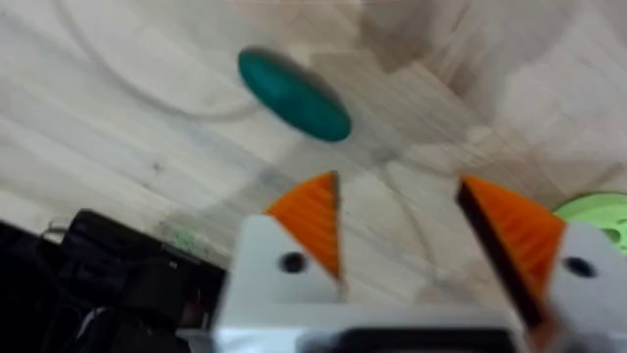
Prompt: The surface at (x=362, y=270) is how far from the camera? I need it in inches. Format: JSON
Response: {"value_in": 15.0}

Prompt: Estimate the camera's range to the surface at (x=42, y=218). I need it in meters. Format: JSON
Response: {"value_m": 0.341}

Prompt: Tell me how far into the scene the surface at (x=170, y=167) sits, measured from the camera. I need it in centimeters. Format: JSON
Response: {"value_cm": 30.0}

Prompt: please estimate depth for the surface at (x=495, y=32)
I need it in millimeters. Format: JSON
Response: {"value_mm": 230}

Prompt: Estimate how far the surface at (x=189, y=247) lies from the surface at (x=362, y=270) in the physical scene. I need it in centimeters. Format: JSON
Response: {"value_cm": 18.2}

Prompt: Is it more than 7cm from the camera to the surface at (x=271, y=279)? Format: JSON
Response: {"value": true}

